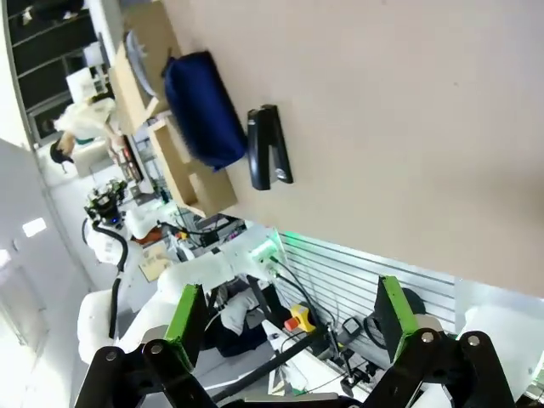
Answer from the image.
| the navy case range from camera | 50cm |
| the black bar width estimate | 5cm |
